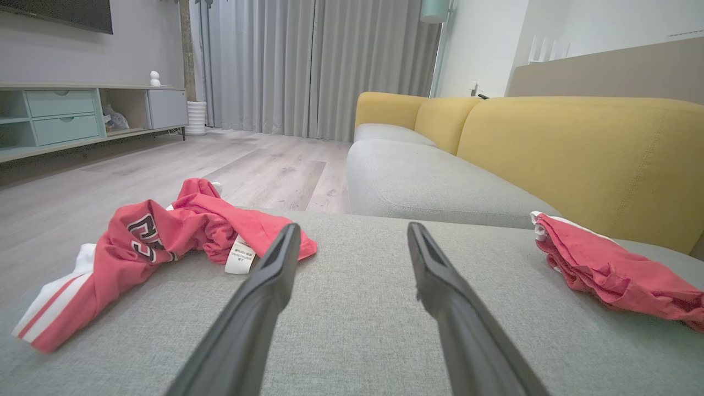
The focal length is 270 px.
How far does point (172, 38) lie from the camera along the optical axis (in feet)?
8.945

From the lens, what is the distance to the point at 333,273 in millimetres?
305

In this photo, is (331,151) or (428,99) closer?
(428,99)

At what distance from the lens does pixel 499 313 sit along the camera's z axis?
0.269m

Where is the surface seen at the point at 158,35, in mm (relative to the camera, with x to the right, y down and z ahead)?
(-1899, -1717, 2537)

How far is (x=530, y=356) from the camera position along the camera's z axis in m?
0.227

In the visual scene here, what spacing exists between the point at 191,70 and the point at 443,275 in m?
3.583

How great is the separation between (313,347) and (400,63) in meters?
3.803

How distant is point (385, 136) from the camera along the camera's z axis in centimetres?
191.0

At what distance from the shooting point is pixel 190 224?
28.4 centimetres

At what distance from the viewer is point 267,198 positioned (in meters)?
1.512

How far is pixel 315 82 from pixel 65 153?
2.601 m

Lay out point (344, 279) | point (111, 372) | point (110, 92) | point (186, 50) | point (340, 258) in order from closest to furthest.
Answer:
point (111, 372)
point (344, 279)
point (340, 258)
point (110, 92)
point (186, 50)

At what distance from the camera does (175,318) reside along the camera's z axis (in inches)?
9.15

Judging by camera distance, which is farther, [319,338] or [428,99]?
[428,99]

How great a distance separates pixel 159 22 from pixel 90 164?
172.6cm

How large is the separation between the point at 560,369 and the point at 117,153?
106.92 inches

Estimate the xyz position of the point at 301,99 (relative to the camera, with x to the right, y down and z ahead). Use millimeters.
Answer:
(-674, -1466, 3538)

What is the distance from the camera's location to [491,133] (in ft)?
4.235

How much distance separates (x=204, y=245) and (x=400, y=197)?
1.679 ft

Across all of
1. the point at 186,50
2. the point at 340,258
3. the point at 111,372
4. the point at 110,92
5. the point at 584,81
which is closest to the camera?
the point at 111,372

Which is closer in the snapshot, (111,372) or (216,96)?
(111,372)

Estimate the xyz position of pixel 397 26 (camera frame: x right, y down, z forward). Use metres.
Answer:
(0.561, -2.251, 3.244)
